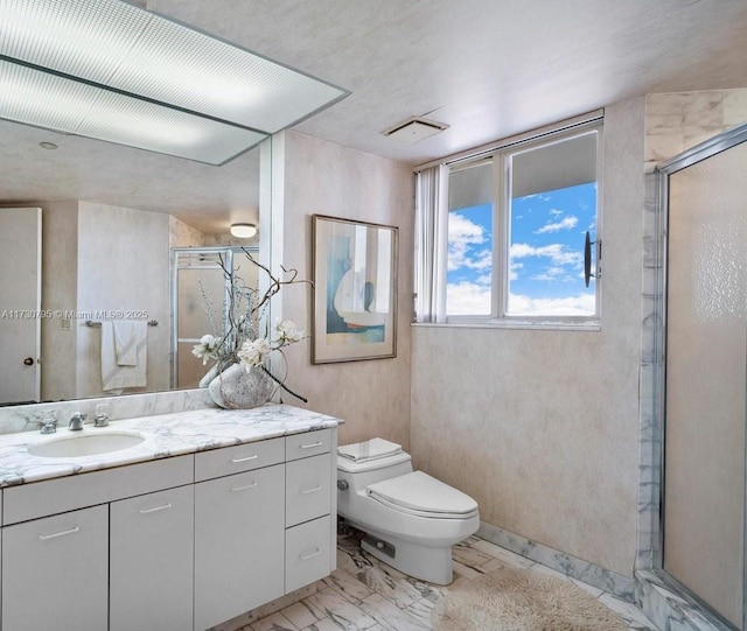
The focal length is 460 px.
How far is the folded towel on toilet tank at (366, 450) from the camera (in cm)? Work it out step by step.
Opposite edges: (342, 456), (397, 443)
Real span ≈ 32.4 cm
Span in pixels = √((397 - 342)² + (456 - 443)²) = 57 px
Distance = focal length × real span / span in pixels = 460 × 32.4 / 57 = 261.5 cm
